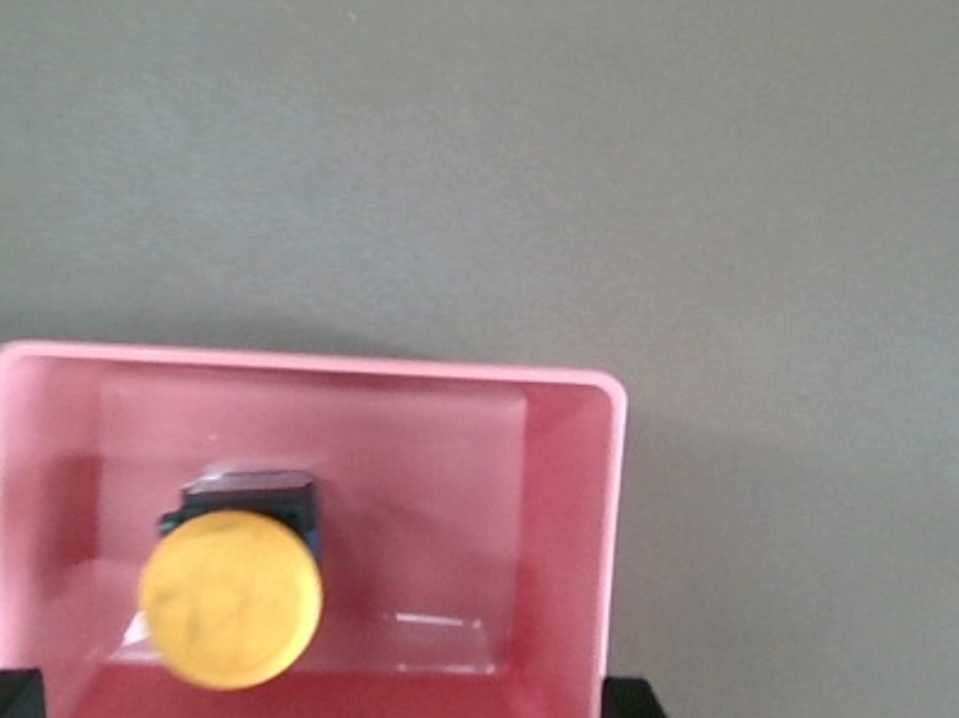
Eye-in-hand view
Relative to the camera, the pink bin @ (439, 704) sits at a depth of 27.8 cm.
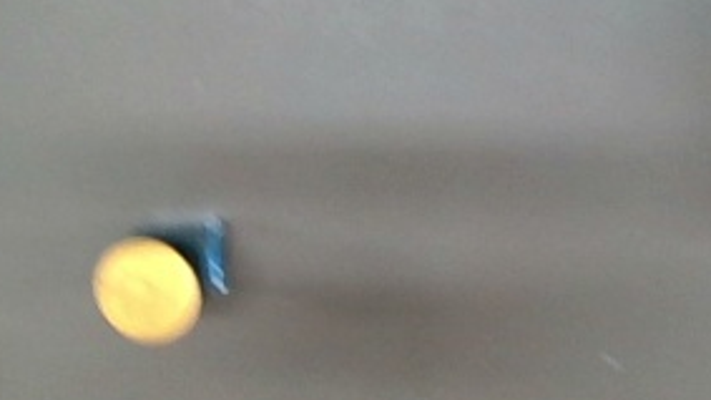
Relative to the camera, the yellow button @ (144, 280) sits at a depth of 37.7 cm.
